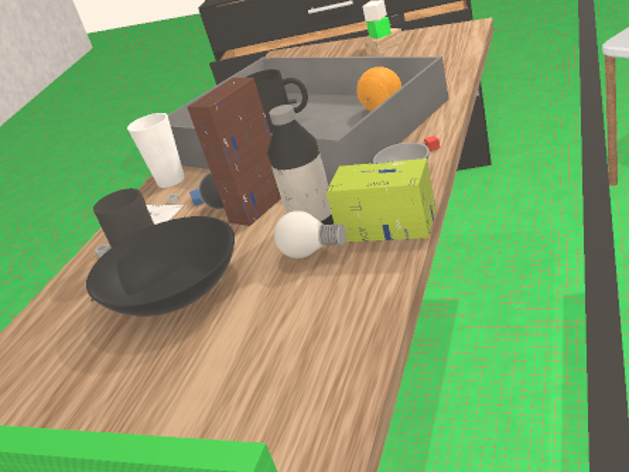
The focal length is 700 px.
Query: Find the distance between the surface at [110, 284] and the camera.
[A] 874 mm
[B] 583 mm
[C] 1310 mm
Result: [A] 874 mm
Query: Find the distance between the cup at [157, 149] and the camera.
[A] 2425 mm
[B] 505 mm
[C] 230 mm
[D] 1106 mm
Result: [D] 1106 mm
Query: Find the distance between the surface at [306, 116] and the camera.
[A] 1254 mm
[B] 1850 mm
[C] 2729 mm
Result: [A] 1254 mm
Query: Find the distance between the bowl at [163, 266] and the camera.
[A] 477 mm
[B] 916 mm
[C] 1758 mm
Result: [B] 916 mm
